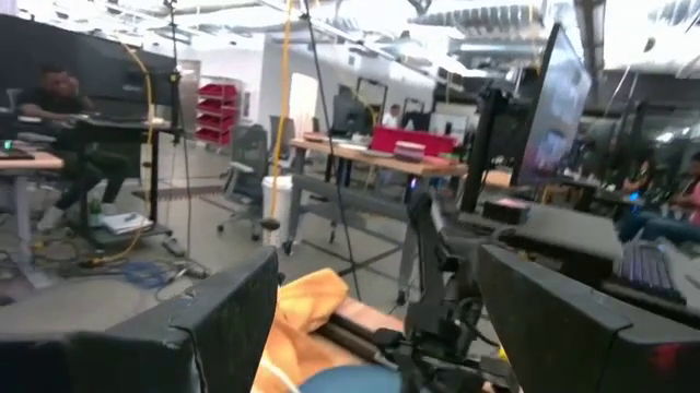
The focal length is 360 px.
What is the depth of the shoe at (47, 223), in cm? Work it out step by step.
Actual size: about 18.6 cm
Edges: (42, 231), (57, 209)
Size in the image = sqrt((57 - 42)^2 + (231 - 209)^2) = 27 px
Distance from the camera = focal length * actual size / size in the image = 360 * 18.6 / 27 = 248.0 cm
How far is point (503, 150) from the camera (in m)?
1.15
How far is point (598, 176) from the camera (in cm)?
322.9
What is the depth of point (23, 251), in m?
2.17
